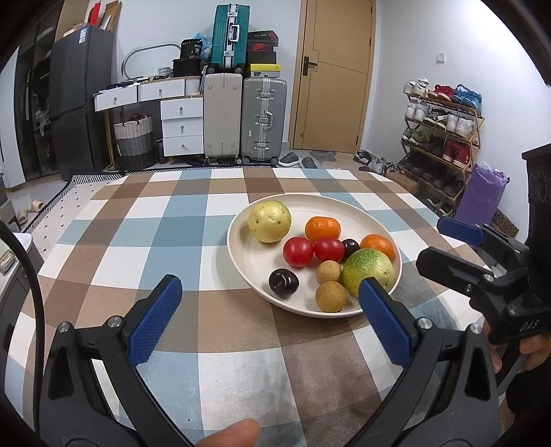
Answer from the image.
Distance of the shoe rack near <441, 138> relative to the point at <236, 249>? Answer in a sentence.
That's roughly 200.9 centimetres.
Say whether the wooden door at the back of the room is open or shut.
The wooden door is shut.
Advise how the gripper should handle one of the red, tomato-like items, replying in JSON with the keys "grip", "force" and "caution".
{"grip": "close both fingers evenly around its sides", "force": "gentle", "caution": "avoid squeezing hard, as it may bruise or split if it is real"}
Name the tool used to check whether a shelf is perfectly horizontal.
A spirit level
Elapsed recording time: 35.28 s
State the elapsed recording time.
The elapsed recording time is 35.28 s.
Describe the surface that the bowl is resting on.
The bowl rests on a table covered with a checked cloth in blue, brown and white tones.
